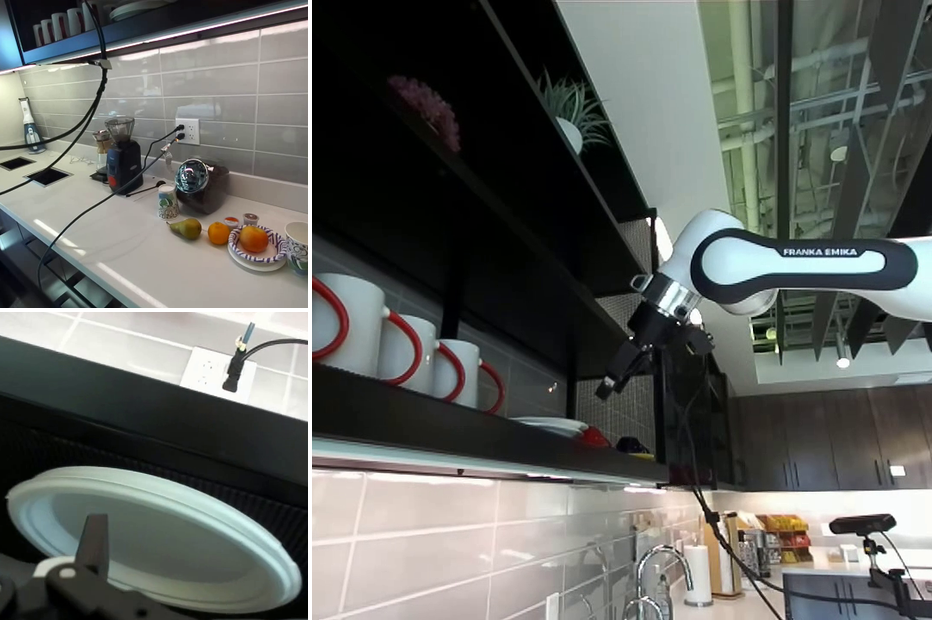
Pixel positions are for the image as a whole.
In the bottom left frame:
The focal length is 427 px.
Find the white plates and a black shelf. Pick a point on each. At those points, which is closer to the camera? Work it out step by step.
White plates: at (154, 541), depth ~ 32.4 cm
Black shelf: at (61, 380), depth ~ 27.2 cm
Compare the depths: 27.2 < 32.4
Closer: black shelf
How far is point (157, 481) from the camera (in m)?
0.25
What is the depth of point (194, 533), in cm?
29.3
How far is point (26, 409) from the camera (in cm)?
26.9
